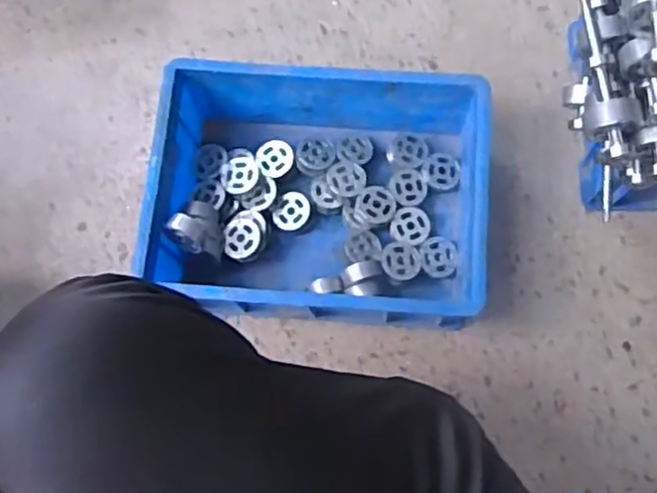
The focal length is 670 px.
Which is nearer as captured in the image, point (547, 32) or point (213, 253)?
point (213, 253)

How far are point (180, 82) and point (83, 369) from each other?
59.2 centimetres

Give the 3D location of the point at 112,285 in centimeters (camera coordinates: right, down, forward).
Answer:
(-13.1, 2.4, 41.3)

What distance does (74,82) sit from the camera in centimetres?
102.1

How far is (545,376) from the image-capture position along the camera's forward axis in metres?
0.86

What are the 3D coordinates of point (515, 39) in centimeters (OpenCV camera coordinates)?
(28.2, -31.2, 99.9)

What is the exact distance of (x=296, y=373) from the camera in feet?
1.47

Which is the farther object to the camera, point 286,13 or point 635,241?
point 286,13

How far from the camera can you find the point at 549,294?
2.911 feet

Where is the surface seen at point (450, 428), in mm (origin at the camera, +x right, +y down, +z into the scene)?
(90, 135, 491)

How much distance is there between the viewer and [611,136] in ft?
1.95

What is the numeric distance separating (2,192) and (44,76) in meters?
0.19

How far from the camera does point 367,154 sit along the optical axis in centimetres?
92.9

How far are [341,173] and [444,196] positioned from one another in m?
0.14

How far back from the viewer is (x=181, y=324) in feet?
1.29

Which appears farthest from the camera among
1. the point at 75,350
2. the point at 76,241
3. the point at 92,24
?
the point at 92,24

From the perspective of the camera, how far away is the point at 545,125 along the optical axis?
94.8cm

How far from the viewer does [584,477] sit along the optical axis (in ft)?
2.72

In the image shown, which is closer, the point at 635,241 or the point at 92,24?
the point at 635,241

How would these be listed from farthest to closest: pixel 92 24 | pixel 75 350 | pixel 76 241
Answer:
pixel 92 24, pixel 76 241, pixel 75 350

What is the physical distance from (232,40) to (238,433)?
760mm

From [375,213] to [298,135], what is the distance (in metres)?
0.16

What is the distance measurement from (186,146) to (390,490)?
0.61 meters
